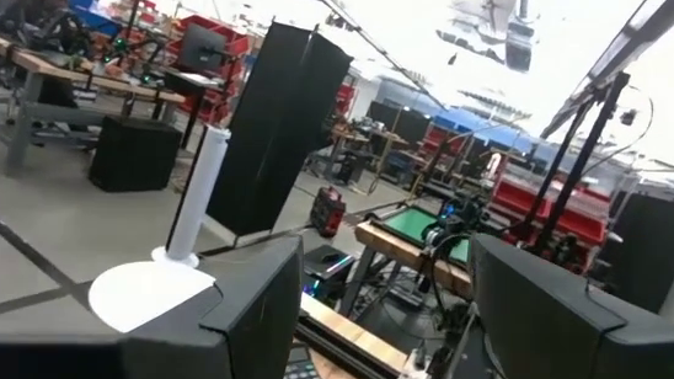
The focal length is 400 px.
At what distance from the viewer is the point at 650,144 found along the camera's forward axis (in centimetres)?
454.8

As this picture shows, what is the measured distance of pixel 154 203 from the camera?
3.589 m

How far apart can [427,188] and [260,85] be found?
5.555 ft

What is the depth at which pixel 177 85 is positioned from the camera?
4.530 metres

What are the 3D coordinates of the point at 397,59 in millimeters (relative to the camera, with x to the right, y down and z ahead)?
(871, -1847, 5607)

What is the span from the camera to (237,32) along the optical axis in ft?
18.306

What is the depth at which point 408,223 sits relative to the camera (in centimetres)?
238.0

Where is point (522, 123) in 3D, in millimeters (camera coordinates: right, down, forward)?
(2415, -858, 5056)

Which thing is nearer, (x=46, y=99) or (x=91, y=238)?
(x=91, y=238)

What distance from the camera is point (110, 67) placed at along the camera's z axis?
3649 millimetres

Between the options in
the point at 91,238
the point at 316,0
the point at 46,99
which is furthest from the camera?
the point at 316,0

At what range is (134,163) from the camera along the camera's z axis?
11.626 ft

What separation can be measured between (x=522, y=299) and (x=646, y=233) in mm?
5625

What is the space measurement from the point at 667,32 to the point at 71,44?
4403mm

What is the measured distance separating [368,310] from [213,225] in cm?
180.7

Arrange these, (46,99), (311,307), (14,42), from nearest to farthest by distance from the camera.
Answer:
(311,307) < (14,42) < (46,99)

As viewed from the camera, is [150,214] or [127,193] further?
[127,193]

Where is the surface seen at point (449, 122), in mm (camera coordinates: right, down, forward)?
(1571, -934, 5467)

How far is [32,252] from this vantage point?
2.326 meters

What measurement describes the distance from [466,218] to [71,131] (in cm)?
389.6

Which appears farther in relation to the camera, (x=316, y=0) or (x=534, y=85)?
(x=316, y=0)

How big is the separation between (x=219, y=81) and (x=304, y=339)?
4764mm

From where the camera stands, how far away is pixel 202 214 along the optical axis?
2645mm
